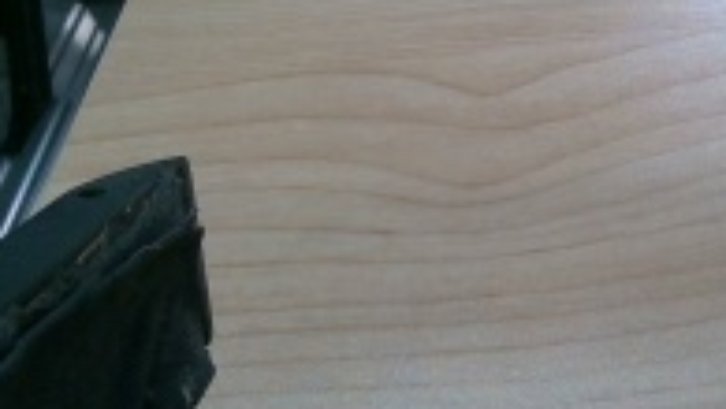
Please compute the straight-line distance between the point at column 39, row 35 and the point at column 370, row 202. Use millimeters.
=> 1042 mm
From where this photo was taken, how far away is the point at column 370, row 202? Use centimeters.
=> 15.2 cm
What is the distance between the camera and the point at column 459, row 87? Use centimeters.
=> 16.7 cm
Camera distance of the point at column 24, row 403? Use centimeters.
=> 6.9 cm
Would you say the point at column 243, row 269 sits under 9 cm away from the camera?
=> No
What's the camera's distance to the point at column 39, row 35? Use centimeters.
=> 109.3 cm
